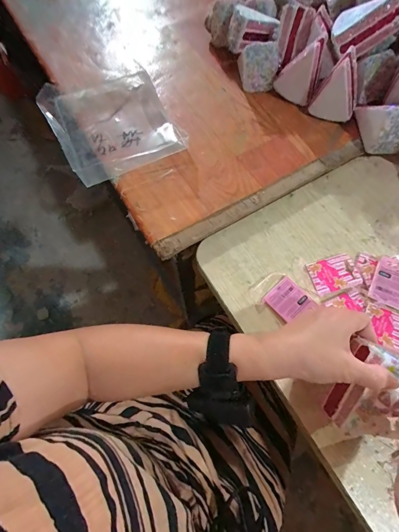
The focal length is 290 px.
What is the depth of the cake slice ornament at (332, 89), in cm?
44.3
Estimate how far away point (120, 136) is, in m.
0.451
